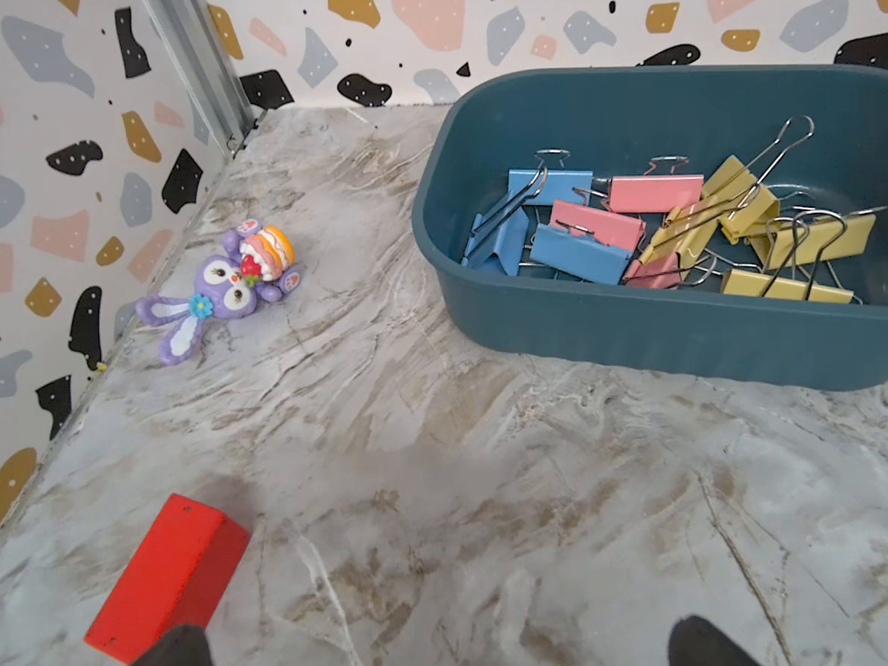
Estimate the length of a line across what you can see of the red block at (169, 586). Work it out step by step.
Physical size ~ 3.9 cm
Edges: (130, 562), (213, 613)
Apparent size = sqrt((213 - 130)**2 + (613 - 562)**2) = 97 px
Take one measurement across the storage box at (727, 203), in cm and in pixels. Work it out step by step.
Physical size ~ 16.5 cm
Edges: (727, 66), (727, 378)
Apparent size = 378 - 66 = 312 px
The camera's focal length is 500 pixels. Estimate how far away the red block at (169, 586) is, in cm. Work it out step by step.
Distance from the camera = focal length * physical size / apparent size = 500 * 3.9 / 97 = 20.1 cm
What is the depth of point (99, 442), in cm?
27.3
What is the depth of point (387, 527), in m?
0.23
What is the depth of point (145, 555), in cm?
20.3
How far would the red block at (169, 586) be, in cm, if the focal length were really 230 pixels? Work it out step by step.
Distance from the camera = focal length * physical size / apparent size = 230 * 3.9 / 97 = 9.2 cm
